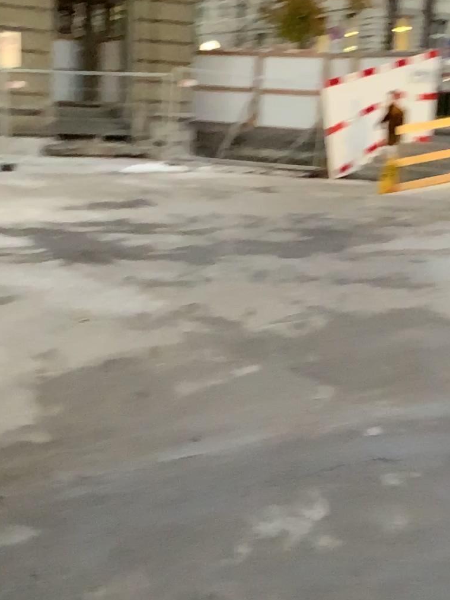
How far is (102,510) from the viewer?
3504mm

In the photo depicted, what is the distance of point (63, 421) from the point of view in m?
4.49

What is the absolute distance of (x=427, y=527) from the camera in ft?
11.2

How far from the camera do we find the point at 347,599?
289 cm

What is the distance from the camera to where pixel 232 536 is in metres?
3.31

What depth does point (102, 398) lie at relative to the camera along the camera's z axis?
4.83 m

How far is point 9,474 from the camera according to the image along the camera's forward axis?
382 centimetres

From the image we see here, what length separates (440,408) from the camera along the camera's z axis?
4794 mm
